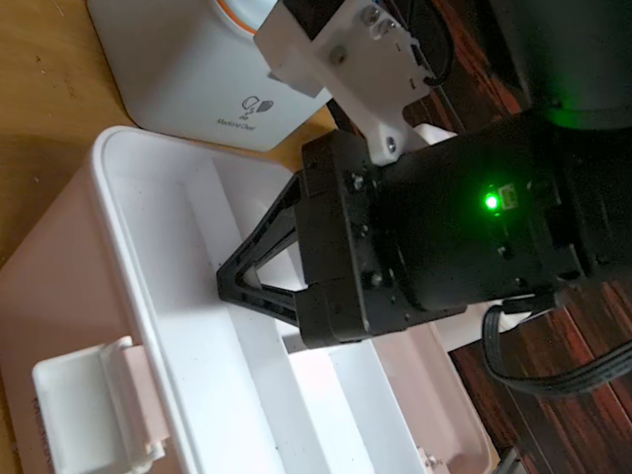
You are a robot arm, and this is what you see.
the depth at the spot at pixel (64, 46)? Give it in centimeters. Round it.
I'd estimate 40 centimeters.
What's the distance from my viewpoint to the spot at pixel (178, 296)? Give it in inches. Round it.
The depth is 9 inches.
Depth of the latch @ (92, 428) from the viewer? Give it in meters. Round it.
About 0.16 meters.
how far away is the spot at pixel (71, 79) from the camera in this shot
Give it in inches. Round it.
It's 15 inches away.
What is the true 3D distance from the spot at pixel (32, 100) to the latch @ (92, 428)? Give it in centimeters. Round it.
roughly 28 centimeters
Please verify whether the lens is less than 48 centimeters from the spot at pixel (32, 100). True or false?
True.
